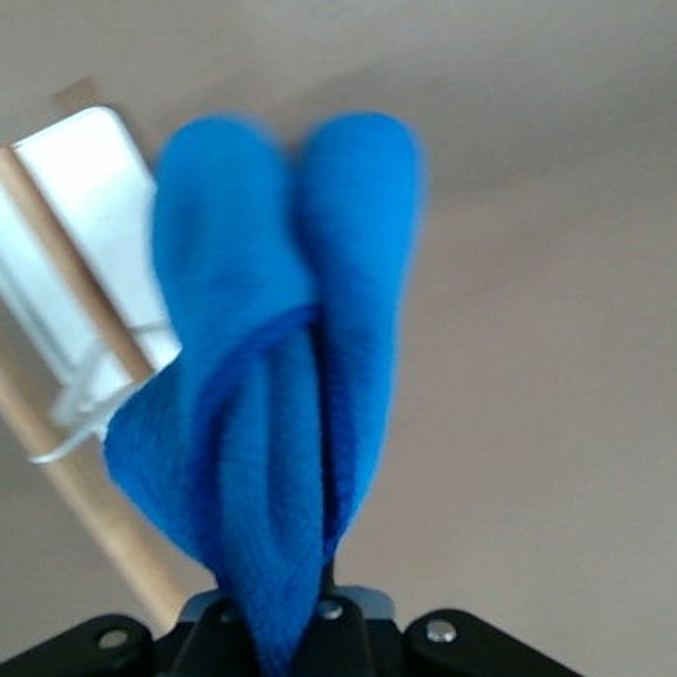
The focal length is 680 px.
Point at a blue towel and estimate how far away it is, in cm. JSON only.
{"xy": [244, 449], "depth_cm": 13.6}
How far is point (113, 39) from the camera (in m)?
0.361
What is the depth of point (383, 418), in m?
0.174
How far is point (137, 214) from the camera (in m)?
0.385
